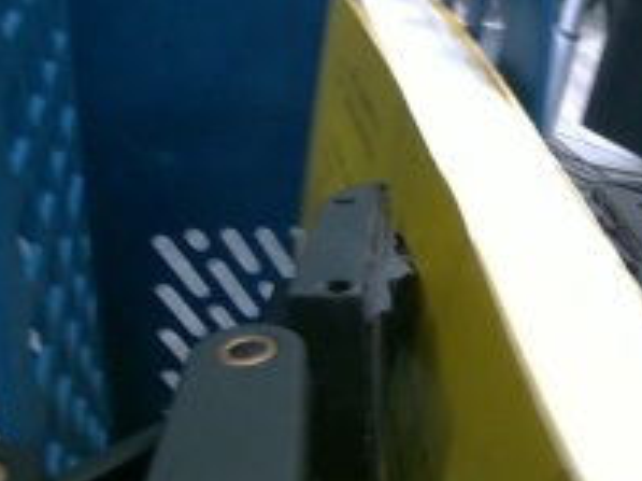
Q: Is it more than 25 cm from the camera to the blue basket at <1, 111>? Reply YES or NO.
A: NO
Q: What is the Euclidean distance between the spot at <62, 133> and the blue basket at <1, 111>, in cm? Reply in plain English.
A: The distance separating the spot at <62, 133> and the blue basket at <1, 111> is roughly 6.2 cm.
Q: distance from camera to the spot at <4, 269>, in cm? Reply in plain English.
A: In camera coordinates, the spot at <4, 269> has a depth of 11.1 cm.
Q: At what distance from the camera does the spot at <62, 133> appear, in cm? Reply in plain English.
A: The spot at <62, 133> has a depth from the camera of 17.1 cm.
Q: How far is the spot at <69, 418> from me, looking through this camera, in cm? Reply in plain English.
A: The z-distance from the camera to the spot at <69, 418> is 15.1 cm.
